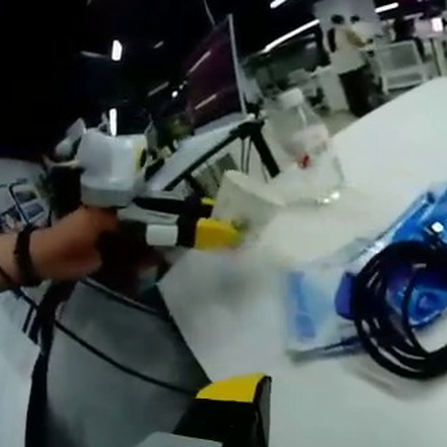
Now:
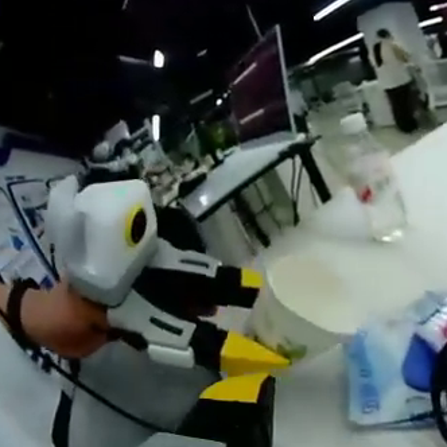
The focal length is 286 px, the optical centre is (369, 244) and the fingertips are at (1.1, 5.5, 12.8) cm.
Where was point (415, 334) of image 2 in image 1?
[345, 272]
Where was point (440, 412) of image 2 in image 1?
[366, 335]
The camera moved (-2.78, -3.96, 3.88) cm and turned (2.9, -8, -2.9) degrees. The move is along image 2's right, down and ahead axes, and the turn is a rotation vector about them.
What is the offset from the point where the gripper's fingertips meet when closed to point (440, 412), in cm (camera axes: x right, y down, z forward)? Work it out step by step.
Match in image 1: (366, 335)
Lens distortion: too large to triangulate
Depth by eye ≈ 15.8 cm
Right of the camera ≈ 4.7 cm
Down from the camera ≈ 10.9 cm
From the fingertips = (right, down, depth) - fingertips = (4.7, 10.9, 15.8) - (1.1, 5.5, 12.8) = (3.6, 5.4, 3.0) cm
Between the fingers? no
